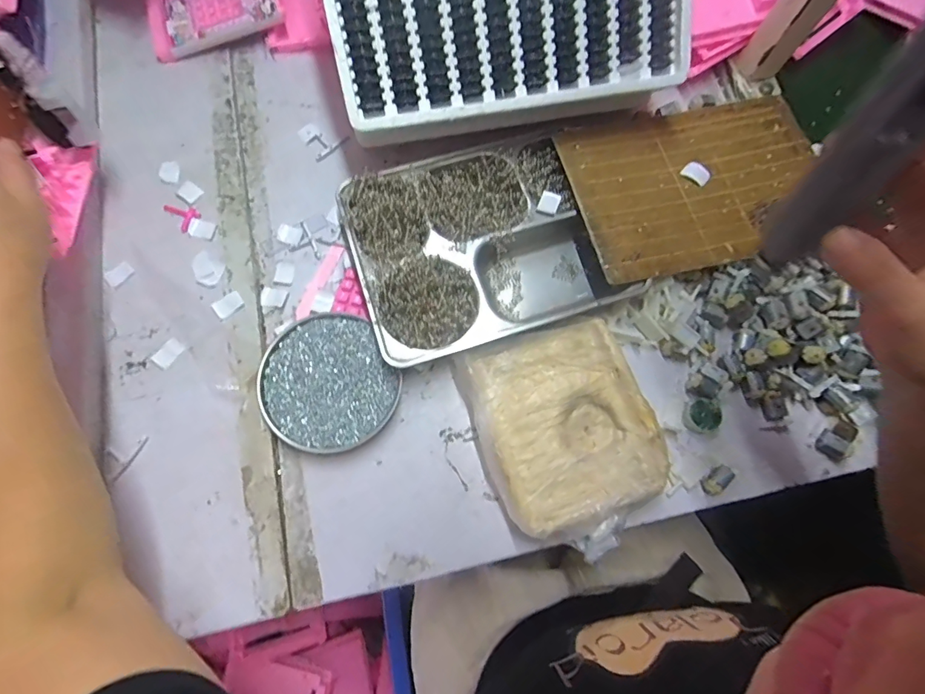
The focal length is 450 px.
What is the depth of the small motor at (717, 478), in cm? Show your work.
Edges: (730, 467), (704, 493)
True size ≈ 3.5 cm
Size in the image = √((730 - 704)² + (493 - 467)²) = 37 px
Depth = focal length × true size / size in the image = 450 × 3.5 / 37 = 42.6 cm
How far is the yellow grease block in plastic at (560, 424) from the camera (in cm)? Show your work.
Edges: (517, 337), (593, 562)
True size ≈ 23.0 cm
Size in the image = √((593 - 517)² + (562 - 337)²) = 237 px
Depth = focal length × true size / size in the image = 450 × 23.0 / 237 = 43.7 cm
